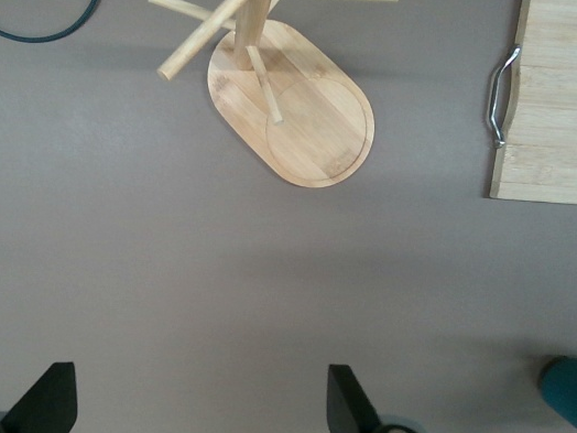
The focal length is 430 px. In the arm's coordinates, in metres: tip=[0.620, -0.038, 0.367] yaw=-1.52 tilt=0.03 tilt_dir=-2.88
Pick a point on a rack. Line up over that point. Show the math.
Rack: pixel (306, 114)
Where the gripper would land: (218, 241)
Offset right in the picture ≈ 0.108 m
Offset up in the picture ≈ 0.152 m
Picture right, in the arm's axes = (cos(yaw), sin(yaw)) = (cos(-1.52), sin(-1.52)) = (0.051, -0.999)
Picture up, in the arm's axes = (-sin(yaw), cos(yaw)) = (0.999, 0.051)
Move = offset right * picture right + offset up * picture up = 0.108 * (0.051, -0.999) + 0.152 * (0.999, 0.051) = (0.157, -0.100) m
Target = tip + move = (0.620, -0.038) + (0.157, -0.100) = (0.777, -0.138) m
Length of the move = sqrt(0.157^2 + (-0.100)^2) = 0.186 m
Lined up already (within 0.02 m)? 0.186 >= 0.02, so no
